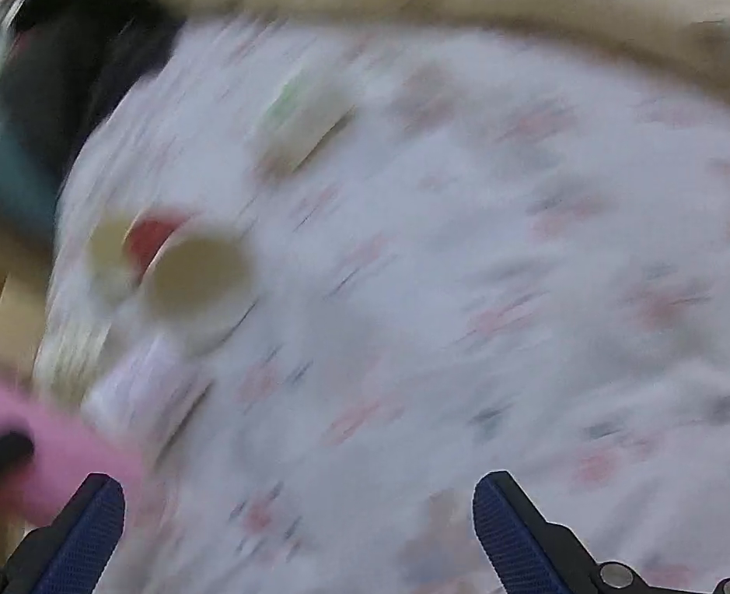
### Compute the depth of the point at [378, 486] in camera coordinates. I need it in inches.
Close to 9.6 inches.

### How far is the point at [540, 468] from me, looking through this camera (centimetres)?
About 21.4 centimetres from the camera.

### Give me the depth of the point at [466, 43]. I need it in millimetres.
I'd say 373 millimetres.

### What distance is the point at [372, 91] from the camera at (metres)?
The point at [372, 91] sits about 0.418 metres away.

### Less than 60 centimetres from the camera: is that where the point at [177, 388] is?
Yes

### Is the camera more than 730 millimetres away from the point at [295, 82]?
No

